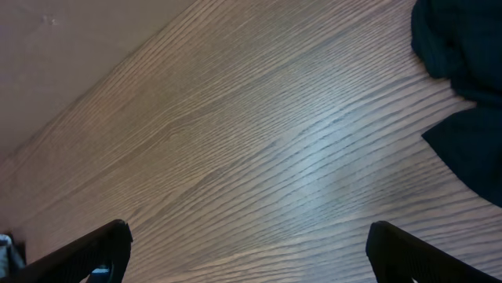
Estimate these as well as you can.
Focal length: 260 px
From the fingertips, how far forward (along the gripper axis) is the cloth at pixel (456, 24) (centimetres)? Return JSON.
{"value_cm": 19.7}
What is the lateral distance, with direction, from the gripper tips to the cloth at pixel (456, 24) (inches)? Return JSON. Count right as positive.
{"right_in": 7.8}
